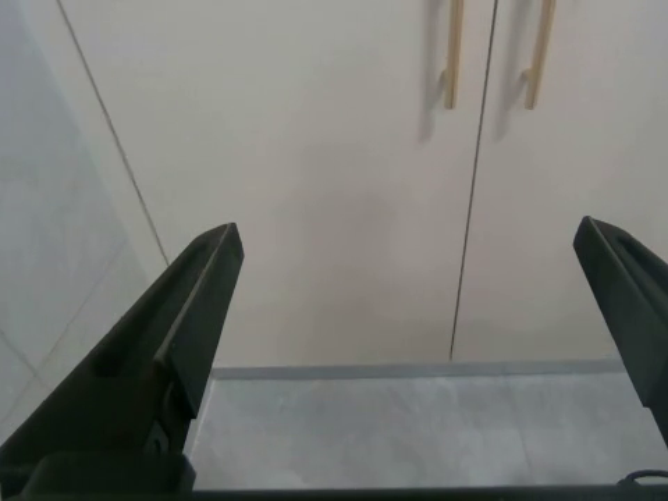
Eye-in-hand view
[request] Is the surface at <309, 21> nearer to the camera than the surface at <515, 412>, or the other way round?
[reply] The surface at <309, 21>
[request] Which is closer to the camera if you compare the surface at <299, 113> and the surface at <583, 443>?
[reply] The surface at <299, 113>
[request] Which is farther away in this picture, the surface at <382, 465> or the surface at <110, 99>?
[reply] The surface at <382, 465>
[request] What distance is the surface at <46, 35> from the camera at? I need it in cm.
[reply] Roughly 42.2 cm
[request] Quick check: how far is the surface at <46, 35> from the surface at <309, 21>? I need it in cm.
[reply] Roughly 23.7 cm
